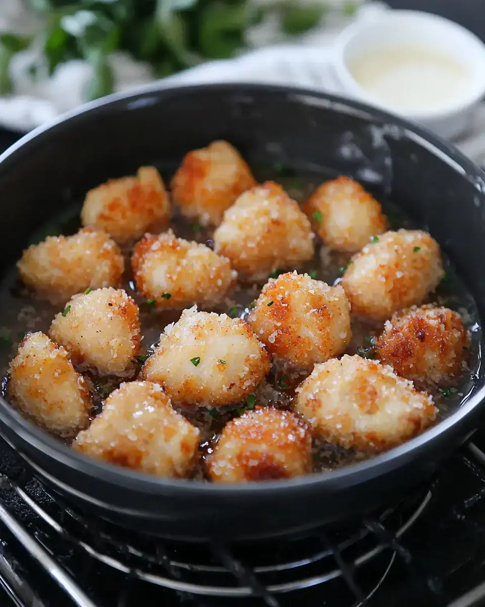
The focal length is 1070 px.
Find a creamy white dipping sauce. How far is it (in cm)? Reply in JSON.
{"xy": [411, 78], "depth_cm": 62.6}
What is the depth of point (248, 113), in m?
0.51
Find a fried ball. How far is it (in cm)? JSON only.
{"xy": [362, 405], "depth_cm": 41.2}
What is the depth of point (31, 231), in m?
0.49
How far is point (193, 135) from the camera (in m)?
0.52
